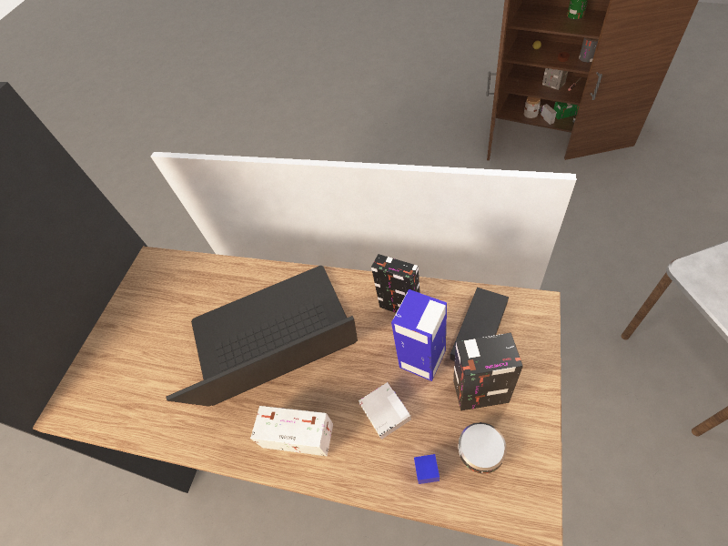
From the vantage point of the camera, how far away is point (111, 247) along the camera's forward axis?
117.0cm

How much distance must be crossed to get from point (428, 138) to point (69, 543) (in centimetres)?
239.1

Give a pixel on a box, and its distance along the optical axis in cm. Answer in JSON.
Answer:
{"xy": [292, 430], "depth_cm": 85.3}

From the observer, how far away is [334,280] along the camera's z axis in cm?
112.4

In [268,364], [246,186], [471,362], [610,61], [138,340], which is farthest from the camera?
[610,61]

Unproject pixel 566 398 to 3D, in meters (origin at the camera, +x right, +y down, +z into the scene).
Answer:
(0.732, 0.452, 1.644)

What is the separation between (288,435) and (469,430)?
33.8 cm

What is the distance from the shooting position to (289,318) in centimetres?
106.4

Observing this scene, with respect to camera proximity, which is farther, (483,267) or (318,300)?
(483,267)

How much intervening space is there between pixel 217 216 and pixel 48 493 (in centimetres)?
125.2

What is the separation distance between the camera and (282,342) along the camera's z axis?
3.379 feet

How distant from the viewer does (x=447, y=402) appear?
91.6 cm

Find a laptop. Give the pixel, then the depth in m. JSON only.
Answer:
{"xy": [265, 332], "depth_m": 1.051}

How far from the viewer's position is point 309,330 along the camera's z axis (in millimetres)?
1038

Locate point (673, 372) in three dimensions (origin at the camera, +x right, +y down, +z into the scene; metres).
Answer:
(1.120, 0.360, 1.643)

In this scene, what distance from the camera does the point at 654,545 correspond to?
4.481ft

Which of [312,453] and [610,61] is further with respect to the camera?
[610,61]

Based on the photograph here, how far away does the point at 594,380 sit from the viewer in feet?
5.462

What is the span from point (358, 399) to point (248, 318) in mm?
336
